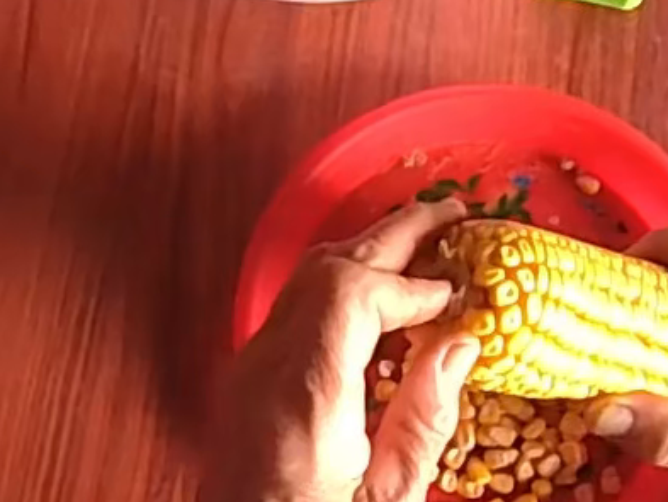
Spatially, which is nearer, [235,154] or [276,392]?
[276,392]

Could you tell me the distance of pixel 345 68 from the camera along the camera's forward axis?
1.509 feet

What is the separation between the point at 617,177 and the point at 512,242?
0.508ft

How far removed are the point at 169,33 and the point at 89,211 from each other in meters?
0.09

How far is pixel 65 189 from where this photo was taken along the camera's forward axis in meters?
0.45

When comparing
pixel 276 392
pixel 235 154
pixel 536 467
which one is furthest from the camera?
pixel 235 154

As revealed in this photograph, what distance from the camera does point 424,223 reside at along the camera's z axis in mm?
299

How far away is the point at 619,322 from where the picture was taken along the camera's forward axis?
300 millimetres

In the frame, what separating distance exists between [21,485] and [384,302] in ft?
0.75

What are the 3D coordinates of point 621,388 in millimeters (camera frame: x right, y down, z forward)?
(94, 45, 313)

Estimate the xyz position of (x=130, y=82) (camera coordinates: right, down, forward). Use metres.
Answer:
(-0.093, -0.077, 0.462)

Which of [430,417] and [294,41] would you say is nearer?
[430,417]

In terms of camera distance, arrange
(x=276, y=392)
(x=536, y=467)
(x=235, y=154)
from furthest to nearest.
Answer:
(x=235, y=154) > (x=536, y=467) > (x=276, y=392)

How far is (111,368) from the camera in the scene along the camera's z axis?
1.406ft

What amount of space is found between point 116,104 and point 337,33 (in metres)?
0.11

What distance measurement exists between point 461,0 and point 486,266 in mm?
219

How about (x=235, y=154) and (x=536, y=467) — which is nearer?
(x=536, y=467)

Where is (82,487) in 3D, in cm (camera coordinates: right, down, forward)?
(-10.5, 9.9, 41.5)

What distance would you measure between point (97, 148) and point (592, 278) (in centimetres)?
25.0

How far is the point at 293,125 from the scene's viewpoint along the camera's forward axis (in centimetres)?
45.3

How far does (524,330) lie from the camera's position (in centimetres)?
28.3

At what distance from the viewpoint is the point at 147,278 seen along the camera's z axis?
0.44m

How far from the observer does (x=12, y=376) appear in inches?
16.89
